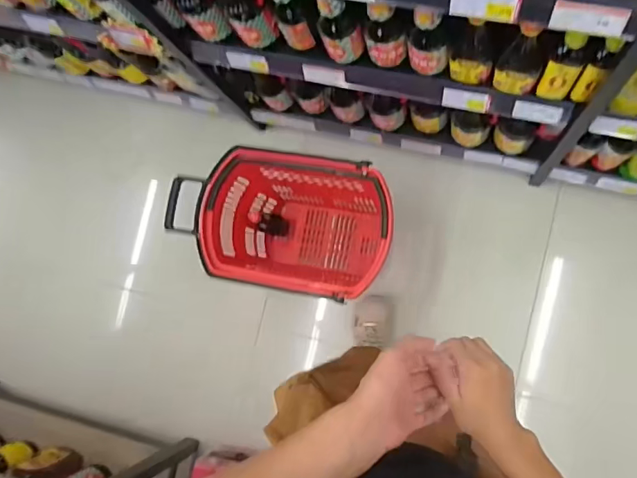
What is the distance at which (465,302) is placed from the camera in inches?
52.57

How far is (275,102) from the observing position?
1.36m

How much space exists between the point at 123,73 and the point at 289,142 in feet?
1.66

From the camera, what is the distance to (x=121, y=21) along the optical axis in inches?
42.83

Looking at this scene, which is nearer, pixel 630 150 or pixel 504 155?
pixel 630 150

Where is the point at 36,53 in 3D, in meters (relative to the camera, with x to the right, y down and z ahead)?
(-0.815, -0.539, 1.511)

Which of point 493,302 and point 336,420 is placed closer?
point 336,420

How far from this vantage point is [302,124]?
56.56 inches

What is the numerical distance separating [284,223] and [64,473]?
0.89 meters

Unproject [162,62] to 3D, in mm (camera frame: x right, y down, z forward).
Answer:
(-400, -459, 1315)

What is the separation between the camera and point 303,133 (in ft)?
4.83

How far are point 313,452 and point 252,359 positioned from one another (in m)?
2.10

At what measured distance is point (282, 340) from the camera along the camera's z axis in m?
2.48

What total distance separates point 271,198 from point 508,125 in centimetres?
69.3

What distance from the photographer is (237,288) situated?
248.9cm

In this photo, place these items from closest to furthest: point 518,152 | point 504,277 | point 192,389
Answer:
point 518,152 → point 504,277 → point 192,389

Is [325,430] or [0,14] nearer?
[325,430]

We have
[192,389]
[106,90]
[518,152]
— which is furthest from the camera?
[192,389]

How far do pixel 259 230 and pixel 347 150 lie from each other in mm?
353

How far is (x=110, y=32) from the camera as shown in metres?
1.15

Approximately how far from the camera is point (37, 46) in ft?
4.69

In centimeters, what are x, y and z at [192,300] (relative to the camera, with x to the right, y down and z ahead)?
(-61.3, 31.5, 243.0)

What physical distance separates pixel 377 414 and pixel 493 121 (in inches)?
35.66
